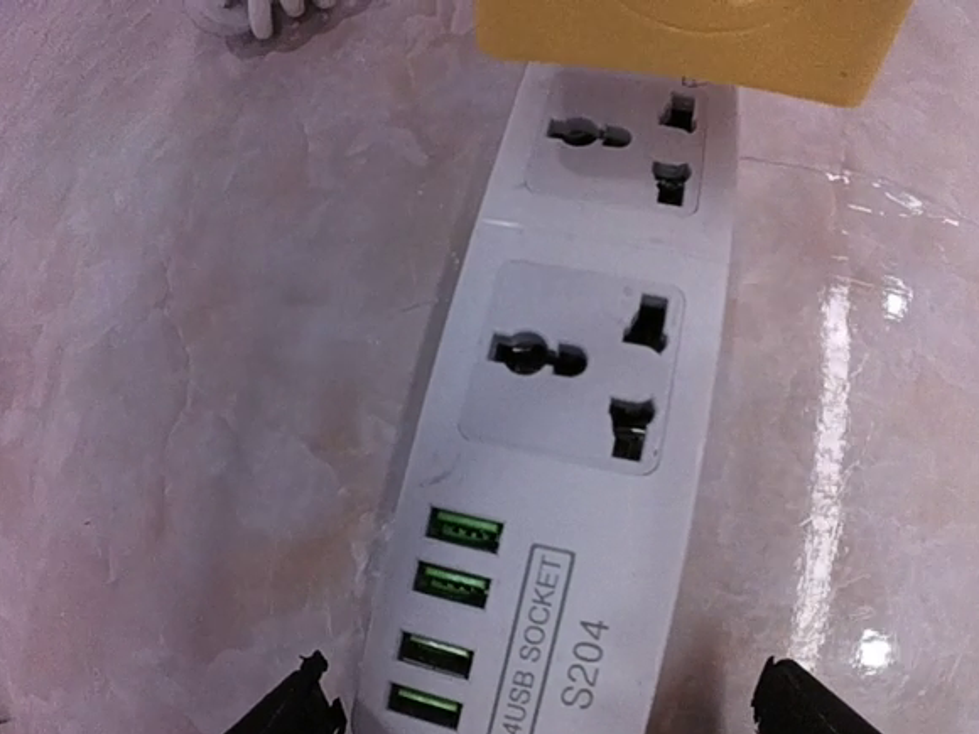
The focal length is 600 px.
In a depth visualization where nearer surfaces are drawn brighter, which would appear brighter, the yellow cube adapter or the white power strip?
the yellow cube adapter
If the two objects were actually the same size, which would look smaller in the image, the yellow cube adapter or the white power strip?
the white power strip
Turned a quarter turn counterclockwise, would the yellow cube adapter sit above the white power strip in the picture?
yes
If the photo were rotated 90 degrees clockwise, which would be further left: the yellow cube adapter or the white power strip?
the white power strip
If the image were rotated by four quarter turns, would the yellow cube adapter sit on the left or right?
right
